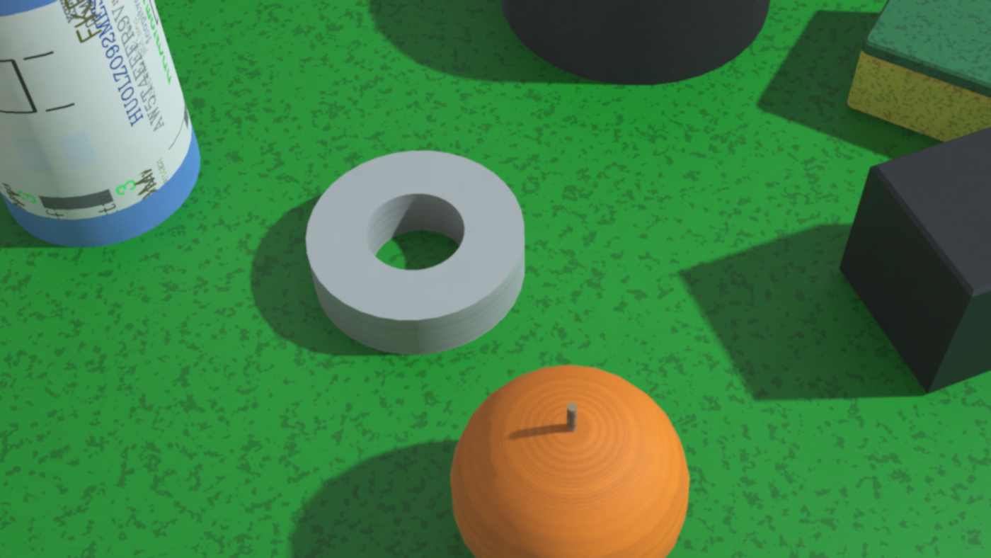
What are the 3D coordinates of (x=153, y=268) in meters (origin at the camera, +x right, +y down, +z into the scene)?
(-0.115, -0.004, 0.431)

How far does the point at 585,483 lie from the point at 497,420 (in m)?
0.029

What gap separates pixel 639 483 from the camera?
0.318m

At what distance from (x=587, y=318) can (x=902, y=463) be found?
106mm

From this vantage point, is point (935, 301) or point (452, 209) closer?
point (935, 301)

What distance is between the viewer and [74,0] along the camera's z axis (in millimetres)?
362

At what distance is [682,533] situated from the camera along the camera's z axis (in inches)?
14.45

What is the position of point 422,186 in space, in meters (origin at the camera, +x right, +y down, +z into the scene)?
(-0.024, -0.031, 0.424)

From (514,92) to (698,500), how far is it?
0.581ft

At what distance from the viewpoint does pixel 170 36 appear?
1.641 ft

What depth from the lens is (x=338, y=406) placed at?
15.59 inches

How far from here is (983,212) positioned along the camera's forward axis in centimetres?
36.8

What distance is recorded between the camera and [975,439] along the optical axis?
0.383 m

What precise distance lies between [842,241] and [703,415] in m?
0.085

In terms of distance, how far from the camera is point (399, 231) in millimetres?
436

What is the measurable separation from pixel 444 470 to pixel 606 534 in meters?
0.079

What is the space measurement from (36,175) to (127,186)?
29mm

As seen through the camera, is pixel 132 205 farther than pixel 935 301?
Yes

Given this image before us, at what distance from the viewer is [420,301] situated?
39.6 centimetres

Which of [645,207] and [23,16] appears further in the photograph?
[645,207]

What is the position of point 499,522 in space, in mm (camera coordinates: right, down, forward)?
(1, 61, 320)
